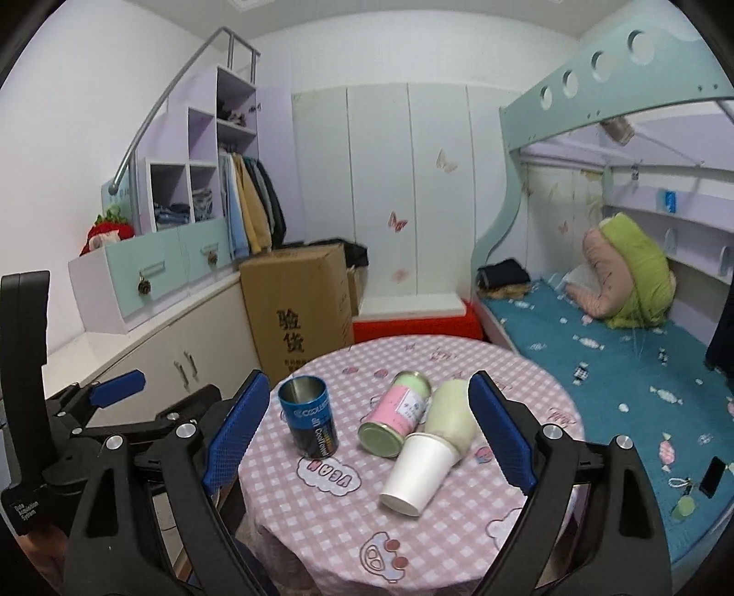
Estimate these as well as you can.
What depth does the camera see the tall cardboard box at x=298, y=311 at? 124.5 cm
What depth does the camera see the blue metal cup at x=308, y=416 at? 32.7 cm
What depth does the camera see the pink-and-green can at x=397, y=415 at? 35.3 cm
What depth does the camera see the pale green cup at x=452, y=415 at? 33.4 cm
What depth does the camera see the round pink-checked table at x=330, y=518 at? 26.2 cm
What depth does the camera see the white paper cup at x=415, y=468 at? 27.2 cm
How distant is the spot at x=162, y=355 from the tall cardboard box at x=298, y=311? 64.2 cm
